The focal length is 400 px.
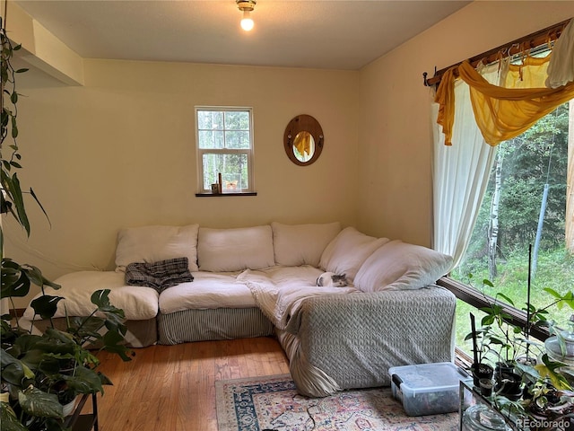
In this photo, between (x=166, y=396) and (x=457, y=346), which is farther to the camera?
(x=457, y=346)

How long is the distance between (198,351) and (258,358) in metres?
0.49

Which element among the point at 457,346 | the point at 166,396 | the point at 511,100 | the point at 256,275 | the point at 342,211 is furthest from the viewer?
the point at 342,211

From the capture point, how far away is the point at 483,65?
2.36 metres

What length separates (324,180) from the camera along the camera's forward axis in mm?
4371

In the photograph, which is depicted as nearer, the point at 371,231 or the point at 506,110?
the point at 506,110

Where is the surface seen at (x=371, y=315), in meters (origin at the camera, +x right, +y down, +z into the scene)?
(0.52, 0.61, 2.43)

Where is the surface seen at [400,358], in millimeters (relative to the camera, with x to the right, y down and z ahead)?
(706, 891, 2484)

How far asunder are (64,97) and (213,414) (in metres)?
3.18

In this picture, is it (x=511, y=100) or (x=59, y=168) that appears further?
(x=59, y=168)

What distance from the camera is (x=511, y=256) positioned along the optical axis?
93.4 inches

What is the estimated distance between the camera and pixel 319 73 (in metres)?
4.23

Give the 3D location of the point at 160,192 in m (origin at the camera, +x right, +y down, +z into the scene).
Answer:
(-1.28, -0.23, 4.03)

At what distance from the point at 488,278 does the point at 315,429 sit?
4.65ft

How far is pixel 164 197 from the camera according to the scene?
4043 millimetres

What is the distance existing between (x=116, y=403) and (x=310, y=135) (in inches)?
120

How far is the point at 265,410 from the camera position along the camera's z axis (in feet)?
7.45

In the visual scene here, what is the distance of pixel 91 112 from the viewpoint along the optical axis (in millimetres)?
3824

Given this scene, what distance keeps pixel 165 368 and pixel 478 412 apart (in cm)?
198

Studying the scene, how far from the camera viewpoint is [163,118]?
3963 millimetres

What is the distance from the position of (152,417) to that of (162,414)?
0.06m

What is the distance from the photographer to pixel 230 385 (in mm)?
2549

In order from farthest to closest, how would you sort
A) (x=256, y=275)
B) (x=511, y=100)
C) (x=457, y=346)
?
(x=256, y=275) > (x=457, y=346) > (x=511, y=100)
